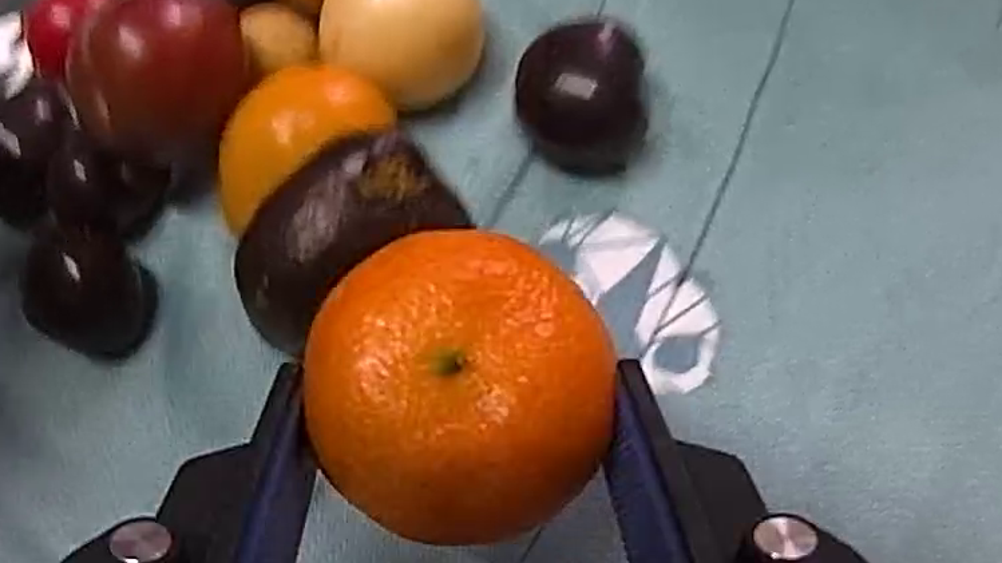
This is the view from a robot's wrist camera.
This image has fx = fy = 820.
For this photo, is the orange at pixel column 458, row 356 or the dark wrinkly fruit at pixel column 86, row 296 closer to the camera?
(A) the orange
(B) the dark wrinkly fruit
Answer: A
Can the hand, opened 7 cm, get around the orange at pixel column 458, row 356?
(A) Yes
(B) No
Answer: A
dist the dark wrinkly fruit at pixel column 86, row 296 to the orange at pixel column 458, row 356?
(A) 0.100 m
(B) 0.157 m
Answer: A
